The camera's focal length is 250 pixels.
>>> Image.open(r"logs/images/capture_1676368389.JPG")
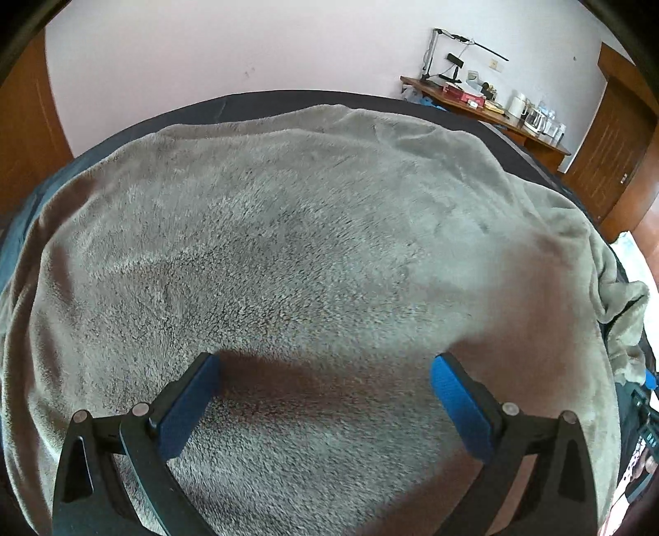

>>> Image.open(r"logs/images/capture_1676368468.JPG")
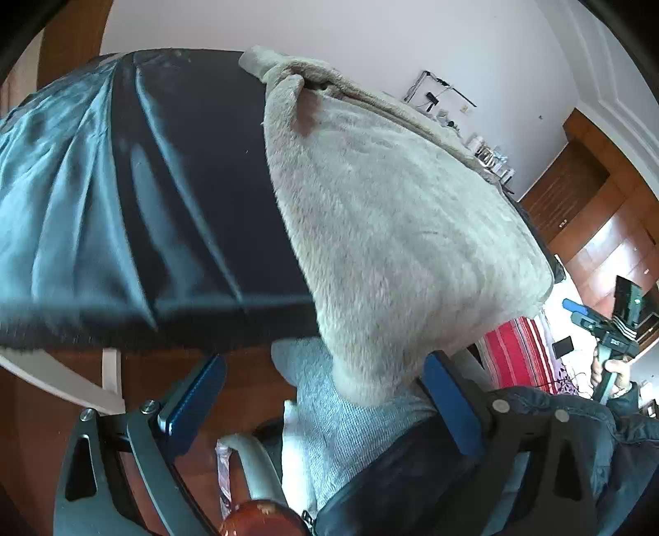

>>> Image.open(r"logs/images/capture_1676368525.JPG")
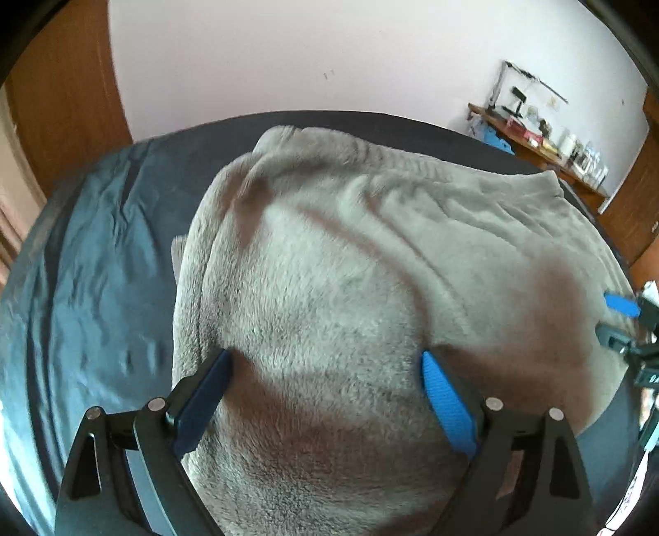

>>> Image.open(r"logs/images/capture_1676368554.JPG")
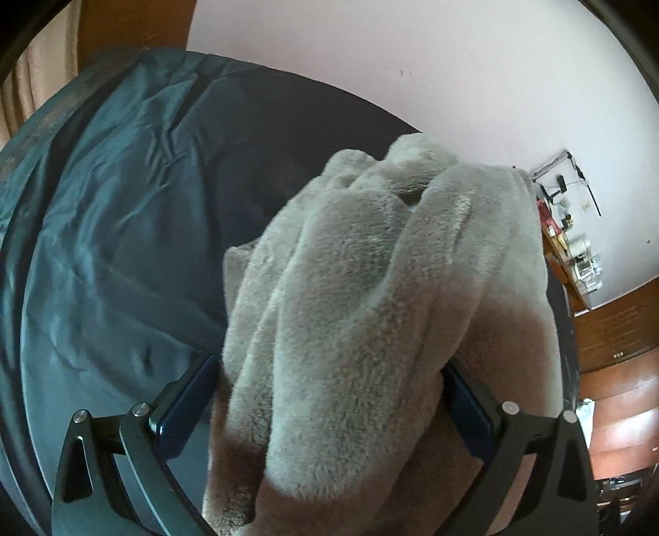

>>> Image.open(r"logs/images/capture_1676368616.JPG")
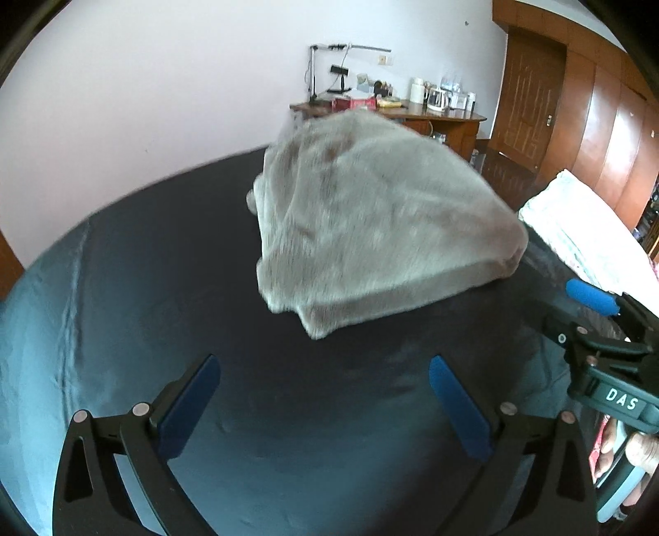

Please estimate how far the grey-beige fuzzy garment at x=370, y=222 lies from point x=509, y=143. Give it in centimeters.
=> 419.7 centimeters.
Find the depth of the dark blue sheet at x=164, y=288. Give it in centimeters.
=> 24.1 centimeters.
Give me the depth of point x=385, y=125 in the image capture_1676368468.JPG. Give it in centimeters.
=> 25.1 centimeters.
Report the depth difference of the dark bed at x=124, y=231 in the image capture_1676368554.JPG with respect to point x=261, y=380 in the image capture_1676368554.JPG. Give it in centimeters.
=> 2.7 centimeters.
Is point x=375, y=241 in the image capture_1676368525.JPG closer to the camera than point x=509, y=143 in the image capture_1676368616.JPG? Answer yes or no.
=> Yes.
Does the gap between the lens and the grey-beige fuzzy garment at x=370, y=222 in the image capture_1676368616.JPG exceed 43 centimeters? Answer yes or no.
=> No.
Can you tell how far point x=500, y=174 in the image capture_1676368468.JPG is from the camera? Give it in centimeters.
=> 241.7 centimeters.
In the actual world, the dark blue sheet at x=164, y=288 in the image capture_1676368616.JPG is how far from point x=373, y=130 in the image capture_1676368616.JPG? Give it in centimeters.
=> 33.0 centimeters.
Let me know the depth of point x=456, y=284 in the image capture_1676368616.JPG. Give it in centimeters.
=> 20.6 centimeters.
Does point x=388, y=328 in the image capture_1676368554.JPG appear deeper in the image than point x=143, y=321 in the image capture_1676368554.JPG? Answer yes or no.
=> No.
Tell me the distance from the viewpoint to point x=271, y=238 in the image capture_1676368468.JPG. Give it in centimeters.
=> 10.7 centimeters.
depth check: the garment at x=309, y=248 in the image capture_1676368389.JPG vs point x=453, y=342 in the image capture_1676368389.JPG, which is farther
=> The garment at x=309, y=248 in the image capture_1676368389.JPG.
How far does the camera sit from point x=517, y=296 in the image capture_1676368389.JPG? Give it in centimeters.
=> 13.7 centimeters.
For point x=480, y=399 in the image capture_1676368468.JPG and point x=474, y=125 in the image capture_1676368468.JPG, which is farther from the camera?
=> Point x=474, y=125 in the image capture_1676368468.JPG.
